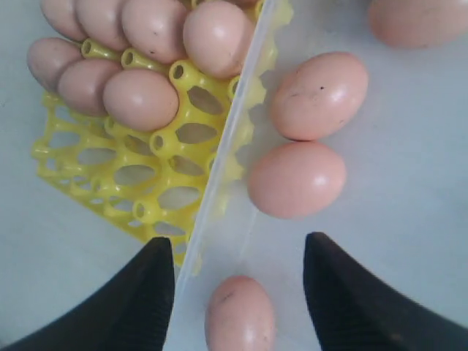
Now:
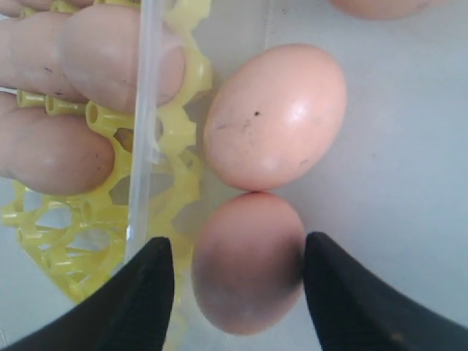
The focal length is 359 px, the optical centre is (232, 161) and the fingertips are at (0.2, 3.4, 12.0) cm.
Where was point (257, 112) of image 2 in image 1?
[322, 87]
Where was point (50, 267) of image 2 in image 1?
[96, 190]
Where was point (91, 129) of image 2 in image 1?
[172, 83]
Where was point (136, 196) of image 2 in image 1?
[230, 132]
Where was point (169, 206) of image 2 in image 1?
[236, 144]
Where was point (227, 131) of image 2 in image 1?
[299, 97]
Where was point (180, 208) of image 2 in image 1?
[240, 147]
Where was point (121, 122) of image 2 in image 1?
[199, 82]
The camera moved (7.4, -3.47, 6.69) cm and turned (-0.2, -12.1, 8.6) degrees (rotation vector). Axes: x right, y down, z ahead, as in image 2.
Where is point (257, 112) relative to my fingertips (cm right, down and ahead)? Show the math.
Match in image 1: (322, 87)
Lens distortion: small
Without the rotation = (322, 87) rotated by (0.2, 12.1, -8.6) degrees = (395, 60)
Disparity in x = 395 - 257 = 138 px
Pixels from centre = 395 - 232 = 163 px
Depth = (focal length * move right - pixels from centre * move ahead) / disparity = (359 * 7.4 - 163 * 6.69) / 138 = (2656.6 - 1090.47) / 138 = 1566.13 / 138 = 11.3 cm
Right of the camera = (x - centre x) * depth / focal length = (257 - 232) * 11.3 / 359 = 0.8 cm
Down from the camera = (y - centre y) * depth / focal length = (112 - 161) * 11.3 / 359 = -1.5 cm
From the fingertips = (right, down, depth) - fingertips = (0.8, -1.5, 11.3) - (0.2, 3.4, 12.0) = (0.6, -4.9, -0.7) cm
Is that point where the fingertips would close? no
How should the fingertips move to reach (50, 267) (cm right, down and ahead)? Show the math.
Match in image 1: (96, 190)
Lens distortion: small
Without the rotation = (96, 190) rotated by (0.2, 12.1, -8.6) degrees = (183, 201)
Disparity in x = 183 - 50 = 133 px
Pixels from centre = 183 - 232 = -49 px
Depth = (focal length * move right - pixels from centre * move ahead) / disparity = (359 * 7.4 - (-49) * 6.69) / 133 = (2656.6 - (-327.81)) / 133 = 2984.41 / 133 = 22.4 cm
Right of the camera = (x - centre x) * depth / focal length = (50 - 232) * 22.4 / 359 = -11.4 cm
Down from the camera = (y - centre y) * depth / focal length = (267 - 161) * 22.4 / 359 = 6.6 cm
From the fingertips = (right, down, depth) - fingertips = (-11.4, 6.6, 22.4) - (0.2, 3.4, 12.0) = (-11.6, 3.2, 10.4) cm
Is that point where the fingertips would close? no
